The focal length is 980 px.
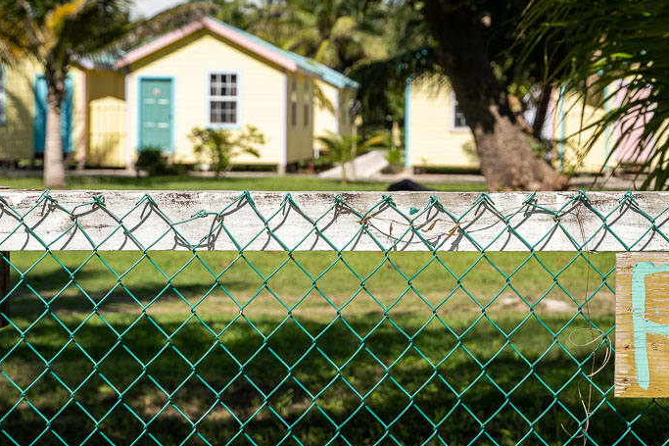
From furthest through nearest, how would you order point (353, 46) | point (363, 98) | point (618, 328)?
point (353, 46), point (363, 98), point (618, 328)

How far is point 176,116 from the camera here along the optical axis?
83.0ft

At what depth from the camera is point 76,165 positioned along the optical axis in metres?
27.1

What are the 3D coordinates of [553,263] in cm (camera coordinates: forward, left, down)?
(1148, -259, 48)

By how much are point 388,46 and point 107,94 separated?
397 inches

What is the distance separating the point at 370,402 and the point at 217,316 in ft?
10.1

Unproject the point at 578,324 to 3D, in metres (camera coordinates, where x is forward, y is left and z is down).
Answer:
(7.83, -1.96, 0.82)

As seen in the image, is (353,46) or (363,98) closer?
(363,98)

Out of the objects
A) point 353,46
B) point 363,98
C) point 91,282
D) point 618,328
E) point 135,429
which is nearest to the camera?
point 618,328

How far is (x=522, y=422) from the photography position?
5.24 m

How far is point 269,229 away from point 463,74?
211 inches

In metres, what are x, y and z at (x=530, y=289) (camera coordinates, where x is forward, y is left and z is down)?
(9.70, -1.95, 0.66)

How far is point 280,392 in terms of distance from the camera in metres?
6.02

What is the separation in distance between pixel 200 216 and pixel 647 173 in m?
1.92

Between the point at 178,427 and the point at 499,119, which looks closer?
the point at 178,427

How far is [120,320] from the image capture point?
8.70m

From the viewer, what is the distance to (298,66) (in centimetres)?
2451

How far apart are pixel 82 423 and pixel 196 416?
2.06 feet

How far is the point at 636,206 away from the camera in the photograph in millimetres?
2089

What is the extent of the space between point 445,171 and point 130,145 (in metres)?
8.12

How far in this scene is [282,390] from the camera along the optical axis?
6189mm

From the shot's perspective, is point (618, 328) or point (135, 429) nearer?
point (618, 328)

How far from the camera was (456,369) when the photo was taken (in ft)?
20.6
